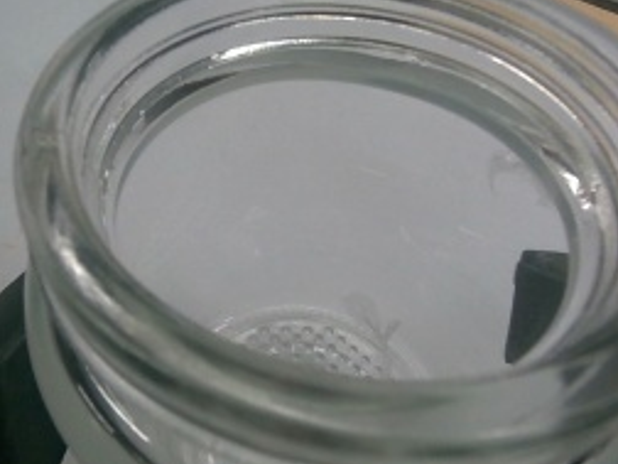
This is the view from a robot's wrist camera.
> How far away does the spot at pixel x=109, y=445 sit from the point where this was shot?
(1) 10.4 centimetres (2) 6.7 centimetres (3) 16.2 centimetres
2
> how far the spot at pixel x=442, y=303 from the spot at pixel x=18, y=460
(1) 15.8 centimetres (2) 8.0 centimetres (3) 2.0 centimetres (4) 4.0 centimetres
1
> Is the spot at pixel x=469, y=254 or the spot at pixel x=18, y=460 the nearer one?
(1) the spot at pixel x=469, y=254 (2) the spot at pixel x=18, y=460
2
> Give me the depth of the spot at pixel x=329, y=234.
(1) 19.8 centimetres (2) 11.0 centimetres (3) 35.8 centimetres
1
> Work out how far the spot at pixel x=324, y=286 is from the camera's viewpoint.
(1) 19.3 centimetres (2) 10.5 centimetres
1
